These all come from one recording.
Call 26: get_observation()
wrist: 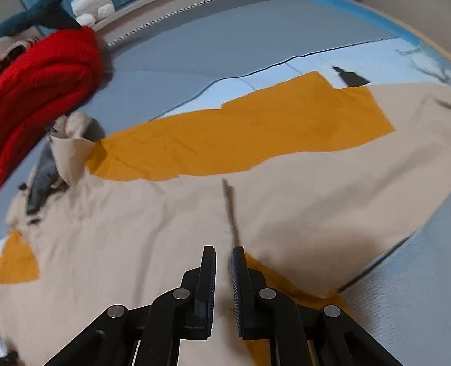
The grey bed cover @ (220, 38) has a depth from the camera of 0.43 meters.
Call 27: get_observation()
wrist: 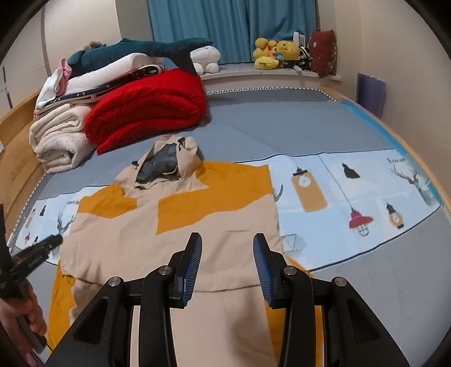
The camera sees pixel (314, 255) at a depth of 0.27 meters.
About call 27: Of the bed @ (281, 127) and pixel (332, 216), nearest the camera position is pixel (332, 216).
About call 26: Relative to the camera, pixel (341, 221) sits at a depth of 0.15 meters.
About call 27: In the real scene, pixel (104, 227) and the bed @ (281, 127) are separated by 0.65 meters, point to point.
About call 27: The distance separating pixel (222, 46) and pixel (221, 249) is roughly 1.75 meters.
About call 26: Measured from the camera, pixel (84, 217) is 0.24 meters away.
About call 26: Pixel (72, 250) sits 0.21 meters from the camera.
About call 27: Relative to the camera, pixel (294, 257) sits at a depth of 0.28 meters.
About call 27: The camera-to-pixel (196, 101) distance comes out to 0.60 meters.
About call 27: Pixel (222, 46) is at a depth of 1.23 meters.
